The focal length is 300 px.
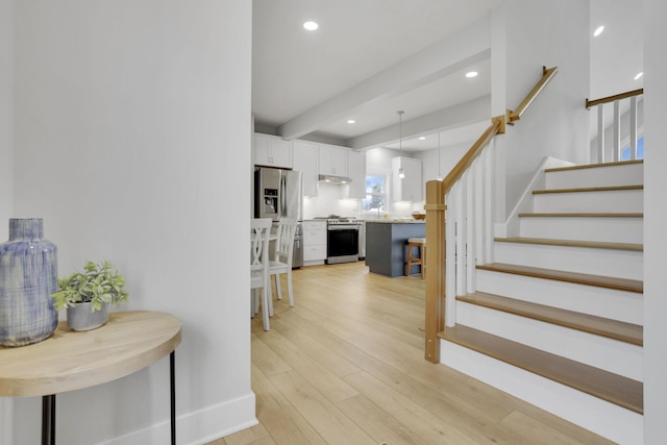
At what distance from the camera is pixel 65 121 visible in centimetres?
105

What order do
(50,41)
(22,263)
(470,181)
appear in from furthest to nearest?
(470,181) > (50,41) > (22,263)

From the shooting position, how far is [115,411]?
3.68ft

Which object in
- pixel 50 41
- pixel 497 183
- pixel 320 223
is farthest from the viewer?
pixel 320 223

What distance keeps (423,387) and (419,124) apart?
4.89 meters

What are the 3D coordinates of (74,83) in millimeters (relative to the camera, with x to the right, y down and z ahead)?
(-904, -484, 1062)

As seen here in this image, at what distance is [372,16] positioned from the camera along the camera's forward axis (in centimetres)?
280

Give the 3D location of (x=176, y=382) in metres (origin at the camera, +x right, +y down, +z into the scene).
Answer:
(-0.64, 0.66, 1.24)

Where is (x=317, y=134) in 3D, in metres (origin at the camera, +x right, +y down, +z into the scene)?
(-0.36, -1.94, 6.75)

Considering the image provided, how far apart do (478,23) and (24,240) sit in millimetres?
3480

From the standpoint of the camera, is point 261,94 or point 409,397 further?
point 261,94

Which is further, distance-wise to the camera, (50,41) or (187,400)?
(187,400)

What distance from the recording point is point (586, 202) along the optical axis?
98.0 inches

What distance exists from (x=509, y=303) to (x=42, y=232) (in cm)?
225

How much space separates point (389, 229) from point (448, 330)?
274 cm

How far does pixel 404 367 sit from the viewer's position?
76.4 inches

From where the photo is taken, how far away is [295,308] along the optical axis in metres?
3.14

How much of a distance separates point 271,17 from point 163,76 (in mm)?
2120

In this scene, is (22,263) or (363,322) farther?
(363,322)

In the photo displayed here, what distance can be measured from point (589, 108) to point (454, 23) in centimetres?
203

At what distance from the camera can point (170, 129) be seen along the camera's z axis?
1.23m

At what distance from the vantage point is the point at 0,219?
938 millimetres

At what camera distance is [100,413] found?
3.61 feet
